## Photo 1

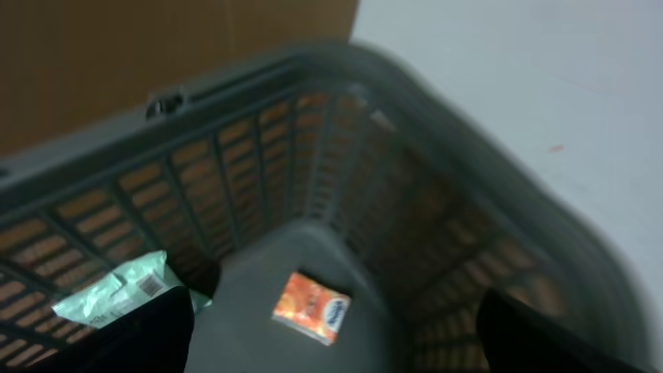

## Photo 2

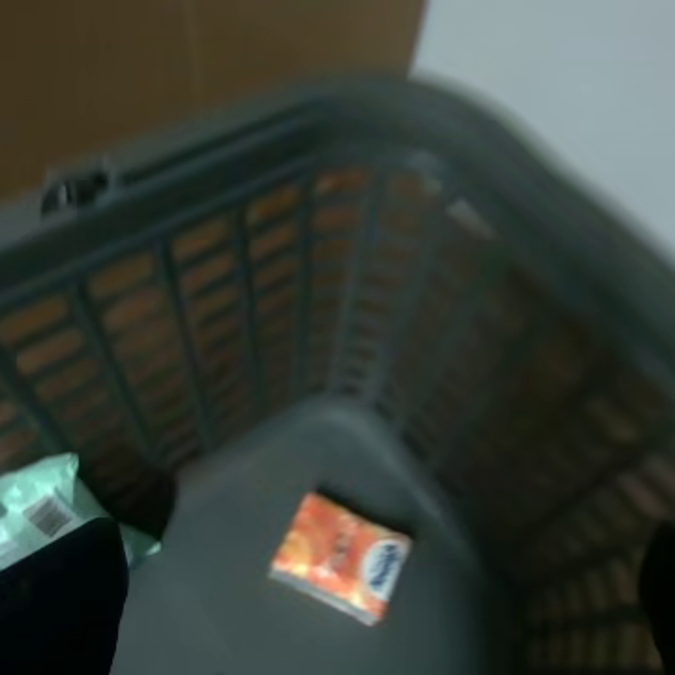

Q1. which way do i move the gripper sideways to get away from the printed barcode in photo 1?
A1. right

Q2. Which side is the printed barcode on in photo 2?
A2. left

